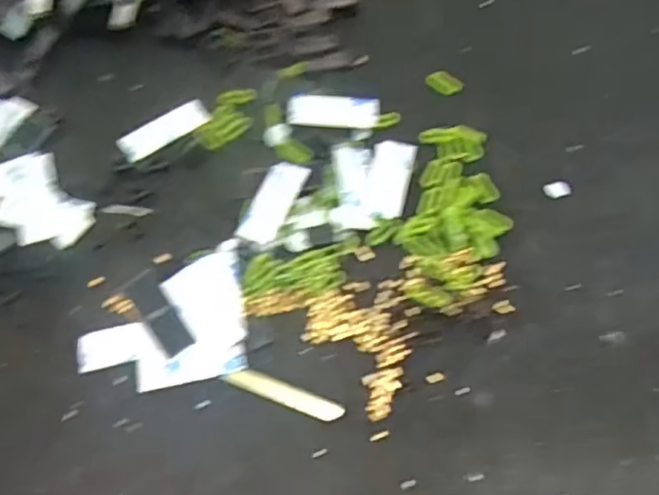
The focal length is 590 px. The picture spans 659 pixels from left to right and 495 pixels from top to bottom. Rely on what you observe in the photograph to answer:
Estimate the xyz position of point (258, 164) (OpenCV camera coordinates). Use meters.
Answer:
(-0.043, -0.050, 0.353)

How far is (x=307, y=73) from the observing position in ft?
1.235

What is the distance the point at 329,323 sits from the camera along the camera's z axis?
313 millimetres

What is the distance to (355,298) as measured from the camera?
0.319m

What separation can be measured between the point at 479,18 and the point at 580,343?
0.755 ft

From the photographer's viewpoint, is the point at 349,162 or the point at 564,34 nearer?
the point at 349,162

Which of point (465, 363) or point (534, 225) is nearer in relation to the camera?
point (465, 363)

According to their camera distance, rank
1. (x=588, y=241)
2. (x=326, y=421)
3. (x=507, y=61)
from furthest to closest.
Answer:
1. (x=507, y=61)
2. (x=588, y=241)
3. (x=326, y=421)

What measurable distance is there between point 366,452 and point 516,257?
13.4 centimetres

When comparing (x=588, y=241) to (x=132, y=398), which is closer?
(x=132, y=398)

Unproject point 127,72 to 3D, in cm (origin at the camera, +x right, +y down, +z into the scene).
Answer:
(-13.1, -11.4, 37.8)

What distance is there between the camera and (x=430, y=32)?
400 mm

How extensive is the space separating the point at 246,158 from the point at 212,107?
0.044 m

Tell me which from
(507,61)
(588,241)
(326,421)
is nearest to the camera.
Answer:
(326,421)

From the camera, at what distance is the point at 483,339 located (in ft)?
1.020

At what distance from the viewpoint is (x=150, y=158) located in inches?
13.79

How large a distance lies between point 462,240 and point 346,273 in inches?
2.69

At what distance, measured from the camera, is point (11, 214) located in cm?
33.0

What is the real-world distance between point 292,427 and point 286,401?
1.3 cm

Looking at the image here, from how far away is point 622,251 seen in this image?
33.2 cm

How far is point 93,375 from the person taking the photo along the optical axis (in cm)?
30.2

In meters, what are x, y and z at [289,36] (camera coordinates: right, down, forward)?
(-0.026, -0.139, 0.384)

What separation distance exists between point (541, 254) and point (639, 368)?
0.076m
